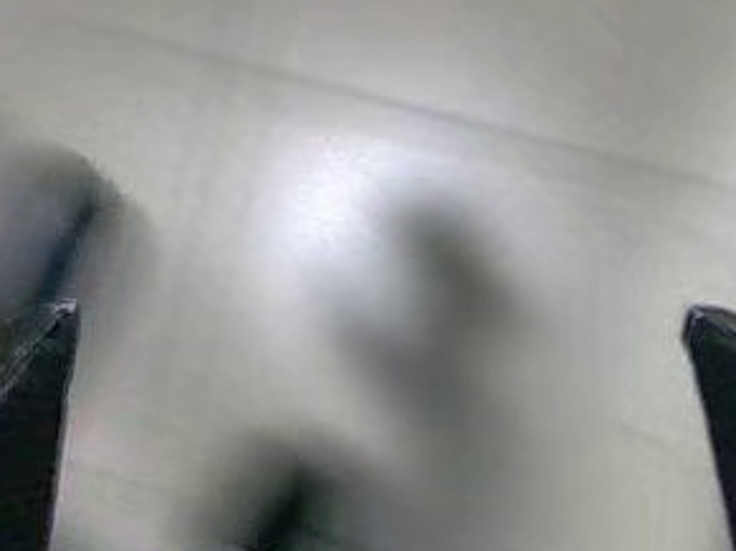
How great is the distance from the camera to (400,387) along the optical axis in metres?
0.658

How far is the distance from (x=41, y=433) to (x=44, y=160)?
1.968ft

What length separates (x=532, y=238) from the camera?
65.8 cm

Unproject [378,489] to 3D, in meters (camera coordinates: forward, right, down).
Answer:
(0.657, 0.005, 0.133)

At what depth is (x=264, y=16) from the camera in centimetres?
66.3

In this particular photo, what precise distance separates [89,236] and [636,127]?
356 mm

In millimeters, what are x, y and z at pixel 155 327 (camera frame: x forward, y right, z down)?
(655, -137, 33)

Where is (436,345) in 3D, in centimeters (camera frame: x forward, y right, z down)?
(65.7, 4.2, 4.3)

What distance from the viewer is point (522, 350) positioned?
0.660 meters

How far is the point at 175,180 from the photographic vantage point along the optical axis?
2.172 ft

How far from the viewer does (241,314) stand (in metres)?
0.657

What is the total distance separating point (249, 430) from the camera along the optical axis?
0.658 meters

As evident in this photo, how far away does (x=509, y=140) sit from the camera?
65.8 centimetres

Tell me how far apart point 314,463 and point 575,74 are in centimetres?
29.7

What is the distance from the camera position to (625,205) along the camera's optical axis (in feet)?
2.157

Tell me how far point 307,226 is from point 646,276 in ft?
0.706

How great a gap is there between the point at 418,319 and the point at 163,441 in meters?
0.180
